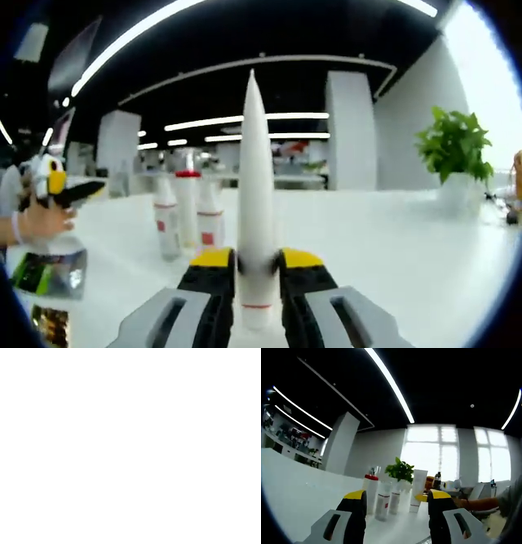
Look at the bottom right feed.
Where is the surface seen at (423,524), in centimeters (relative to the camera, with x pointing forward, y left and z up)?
(17.8, -9.6, -23.8)

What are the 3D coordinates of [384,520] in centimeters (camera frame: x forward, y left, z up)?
(19.4, 2.4, -21.7)

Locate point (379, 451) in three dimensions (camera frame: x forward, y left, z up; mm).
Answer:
(3092, 426, -189)

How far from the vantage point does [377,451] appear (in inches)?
123.43

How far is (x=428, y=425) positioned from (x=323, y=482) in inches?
117.07

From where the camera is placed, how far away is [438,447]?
7.448ft

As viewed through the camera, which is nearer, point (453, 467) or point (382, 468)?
point (453, 467)

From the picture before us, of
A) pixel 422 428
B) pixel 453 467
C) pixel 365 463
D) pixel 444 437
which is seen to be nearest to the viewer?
pixel 453 467

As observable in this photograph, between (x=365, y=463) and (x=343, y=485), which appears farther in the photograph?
(x=365, y=463)

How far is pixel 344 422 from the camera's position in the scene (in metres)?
2.617

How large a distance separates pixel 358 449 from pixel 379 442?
42.53 inches

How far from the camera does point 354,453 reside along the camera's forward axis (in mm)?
3645

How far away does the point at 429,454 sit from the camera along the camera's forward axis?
7.659 feet

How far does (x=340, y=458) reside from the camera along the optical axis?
8.149ft

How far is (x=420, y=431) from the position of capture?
2.726 m

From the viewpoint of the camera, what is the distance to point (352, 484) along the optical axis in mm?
623

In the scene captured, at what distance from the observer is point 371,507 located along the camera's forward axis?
0.714ft

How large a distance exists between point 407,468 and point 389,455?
186.3cm

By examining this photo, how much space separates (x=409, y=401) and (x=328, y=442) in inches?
112.77

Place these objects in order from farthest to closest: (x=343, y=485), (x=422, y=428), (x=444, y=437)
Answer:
(x=422, y=428)
(x=444, y=437)
(x=343, y=485)

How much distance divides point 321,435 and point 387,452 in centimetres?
407.7

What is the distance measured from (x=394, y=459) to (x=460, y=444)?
6.946 feet

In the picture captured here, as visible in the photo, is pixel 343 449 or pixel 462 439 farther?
pixel 343 449
